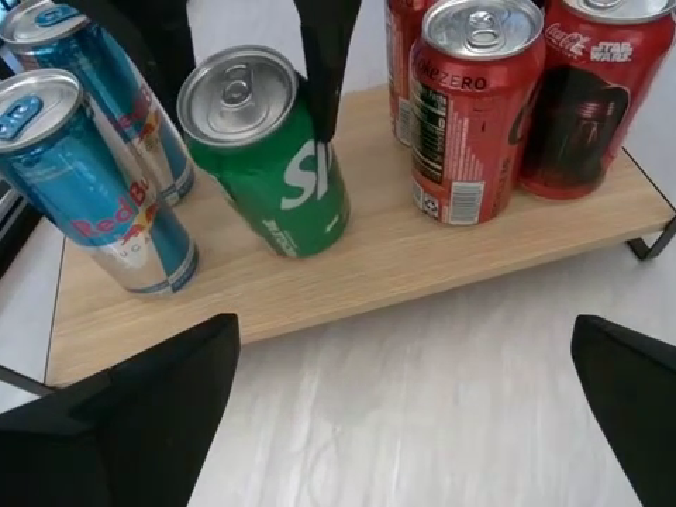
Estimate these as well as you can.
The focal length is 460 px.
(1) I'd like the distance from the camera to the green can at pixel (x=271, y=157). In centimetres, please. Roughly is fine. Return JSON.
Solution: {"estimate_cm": 20}
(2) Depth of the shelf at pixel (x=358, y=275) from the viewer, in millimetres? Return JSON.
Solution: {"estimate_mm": 281}
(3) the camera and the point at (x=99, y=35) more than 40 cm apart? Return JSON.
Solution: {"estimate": false}
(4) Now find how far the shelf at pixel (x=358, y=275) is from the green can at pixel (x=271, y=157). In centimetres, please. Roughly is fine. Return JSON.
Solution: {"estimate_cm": 11}
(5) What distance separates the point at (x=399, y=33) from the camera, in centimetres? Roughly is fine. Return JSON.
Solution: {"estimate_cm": 27}
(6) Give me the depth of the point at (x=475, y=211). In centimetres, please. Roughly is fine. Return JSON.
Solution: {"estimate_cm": 27}
